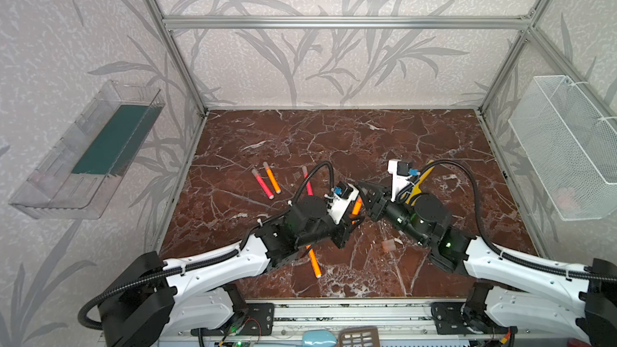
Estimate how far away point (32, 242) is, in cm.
57.2
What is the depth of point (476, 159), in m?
1.078
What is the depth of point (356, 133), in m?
1.158
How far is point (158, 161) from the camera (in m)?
0.984
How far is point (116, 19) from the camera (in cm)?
79.1
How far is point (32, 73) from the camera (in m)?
0.570
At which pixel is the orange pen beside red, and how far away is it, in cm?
(266, 165), 105.1 cm
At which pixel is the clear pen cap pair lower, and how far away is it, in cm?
(388, 245), 86.8 cm
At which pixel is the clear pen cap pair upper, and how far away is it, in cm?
(387, 247), 86.9 cm
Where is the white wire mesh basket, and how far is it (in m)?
(588, 167), 0.634 m
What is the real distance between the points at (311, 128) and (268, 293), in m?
0.597
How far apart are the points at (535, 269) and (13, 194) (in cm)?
91.1
